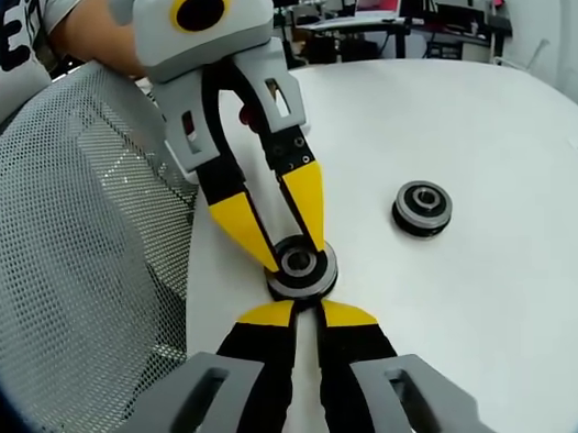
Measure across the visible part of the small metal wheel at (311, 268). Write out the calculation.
Actual size ≈ 3.0 cm
Opposite edges: (280, 268), (336, 268)
Size in the image = 336 - 280 = 56 px
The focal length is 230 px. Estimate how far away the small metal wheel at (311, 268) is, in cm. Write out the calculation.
Depth = focal length · actual size / size in the image = 230 · 3.0 / 56 = 12.3 cm
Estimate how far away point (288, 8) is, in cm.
277.0
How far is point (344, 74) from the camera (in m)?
0.44
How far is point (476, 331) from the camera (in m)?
0.09
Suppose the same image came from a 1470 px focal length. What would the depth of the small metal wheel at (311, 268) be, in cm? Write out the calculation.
Depth = focal length · actual size / size in the image = 1470 · 3.0 / 56 = 78.8 cm
